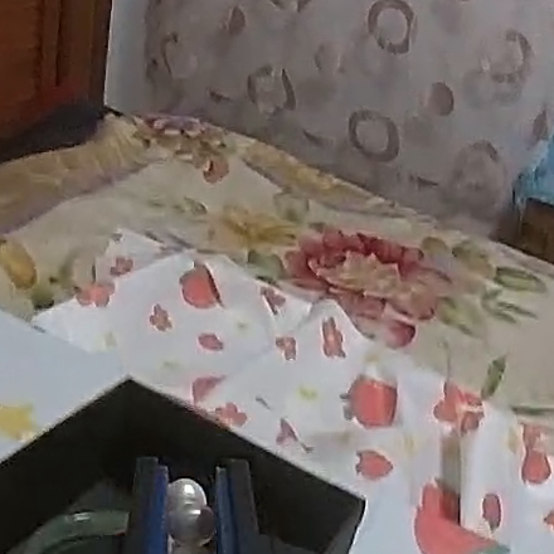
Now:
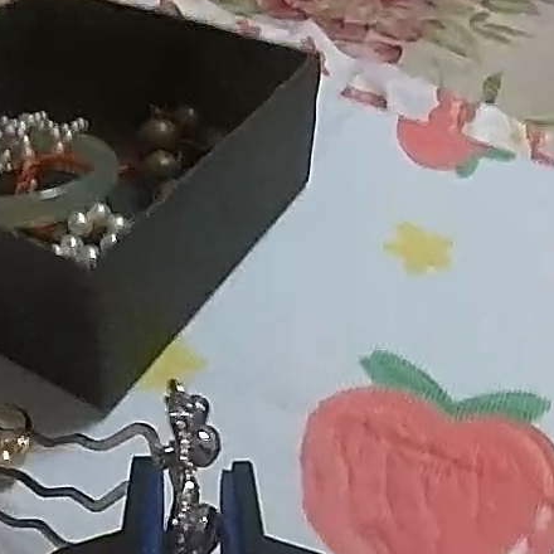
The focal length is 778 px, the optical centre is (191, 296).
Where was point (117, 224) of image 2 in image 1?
out of view
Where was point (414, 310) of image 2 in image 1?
out of view
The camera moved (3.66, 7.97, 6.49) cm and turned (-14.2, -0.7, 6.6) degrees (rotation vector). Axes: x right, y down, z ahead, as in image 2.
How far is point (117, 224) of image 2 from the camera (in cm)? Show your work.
In image 1: out of view, so can't triangulate
Estimated depth ≈ 24.7 cm
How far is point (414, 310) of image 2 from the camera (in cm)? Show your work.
In image 1: out of view, so can't triangulate
Estimated depth ≈ 24.6 cm
